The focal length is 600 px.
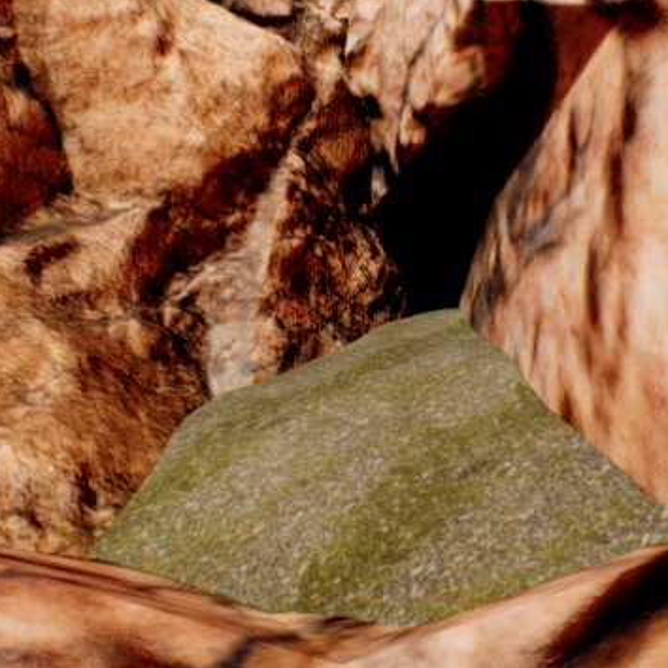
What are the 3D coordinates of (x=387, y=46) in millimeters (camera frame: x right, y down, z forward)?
(925, -4874, 9665)

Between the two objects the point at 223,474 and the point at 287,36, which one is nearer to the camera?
the point at 223,474

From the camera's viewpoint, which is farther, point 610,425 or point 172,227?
point 172,227

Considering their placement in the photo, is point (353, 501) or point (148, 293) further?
point (148, 293)

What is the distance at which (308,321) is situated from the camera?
35.2 ft

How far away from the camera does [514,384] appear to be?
714 cm

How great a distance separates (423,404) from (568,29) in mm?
4600

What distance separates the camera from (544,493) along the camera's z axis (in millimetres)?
4919

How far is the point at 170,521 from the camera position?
680 centimetres

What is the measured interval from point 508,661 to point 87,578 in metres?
3.14

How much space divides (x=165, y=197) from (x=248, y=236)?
1.42 m

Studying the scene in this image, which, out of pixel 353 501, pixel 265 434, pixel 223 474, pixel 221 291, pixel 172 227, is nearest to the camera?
pixel 353 501

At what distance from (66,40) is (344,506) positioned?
6.83 meters

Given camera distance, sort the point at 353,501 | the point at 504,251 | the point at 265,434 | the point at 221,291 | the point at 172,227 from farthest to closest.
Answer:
the point at 221,291
the point at 172,227
the point at 504,251
the point at 265,434
the point at 353,501

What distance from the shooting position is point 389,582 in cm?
465

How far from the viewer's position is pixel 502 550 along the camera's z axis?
4.41 metres

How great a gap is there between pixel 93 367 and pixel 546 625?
6.39 metres

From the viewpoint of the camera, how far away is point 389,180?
422 inches

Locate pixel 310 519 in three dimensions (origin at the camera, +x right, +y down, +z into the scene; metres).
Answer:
(-0.17, 1.69, 5.96)

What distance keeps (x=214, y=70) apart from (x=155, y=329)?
3.85m

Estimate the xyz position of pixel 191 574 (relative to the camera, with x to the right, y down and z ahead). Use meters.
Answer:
(-1.23, 2.13, 5.98)

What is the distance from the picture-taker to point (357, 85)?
10888mm

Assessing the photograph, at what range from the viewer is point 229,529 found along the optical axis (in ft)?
20.9
